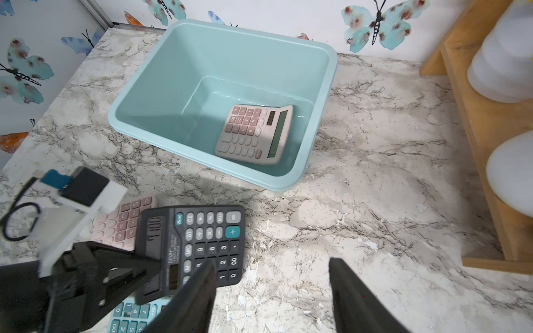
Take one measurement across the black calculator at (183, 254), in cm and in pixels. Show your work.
Actual size ≈ 13.1 cm
Opposite edges: (143, 255), (243, 253)
Size in pixels = √((243 - 143)² + (255 - 253)²) = 100 px
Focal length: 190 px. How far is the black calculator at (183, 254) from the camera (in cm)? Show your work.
Distance = focal length × actual size / size in pixels = 190 × 13.1 / 100 = 24.9 cm
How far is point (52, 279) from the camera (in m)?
0.160
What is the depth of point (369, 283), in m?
0.285
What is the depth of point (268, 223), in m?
0.328
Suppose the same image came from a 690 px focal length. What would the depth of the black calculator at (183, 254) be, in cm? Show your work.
Distance = focal length × actual size / size in pixels = 690 × 13.1 / 100 = 90.4 cm
